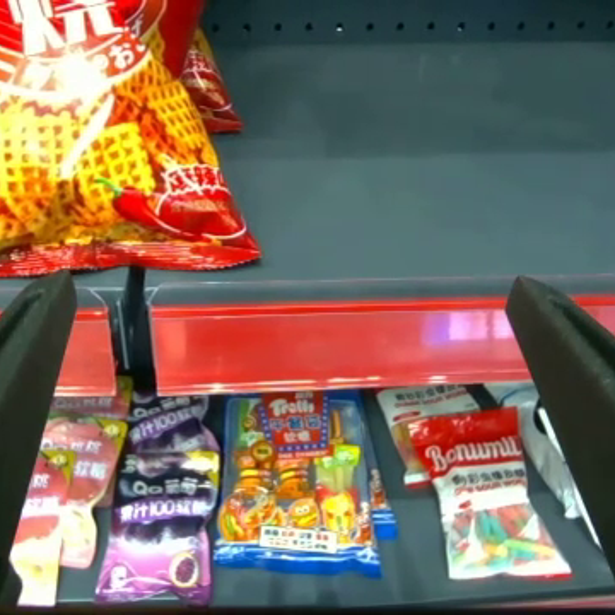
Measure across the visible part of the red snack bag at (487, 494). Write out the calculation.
Physical size ≈ 13.9 cm
Endpoints: (465, 416), (510, 573)
Size in pixels = sqrt((510 - 465)^2 + (573 - 416)^2) = 163 px
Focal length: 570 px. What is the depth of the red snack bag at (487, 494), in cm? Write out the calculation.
Depth = focal length * physical size / size in pixels = 570 * 13.9 / 163 = 48.6 cm
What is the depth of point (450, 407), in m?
0.562
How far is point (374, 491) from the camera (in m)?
0.517
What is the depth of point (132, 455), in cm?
53.7
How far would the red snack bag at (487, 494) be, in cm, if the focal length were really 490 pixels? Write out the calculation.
Depth = focal length * physical size / size in pixels = 490 * 13.9 / 163 = 41.8 cm
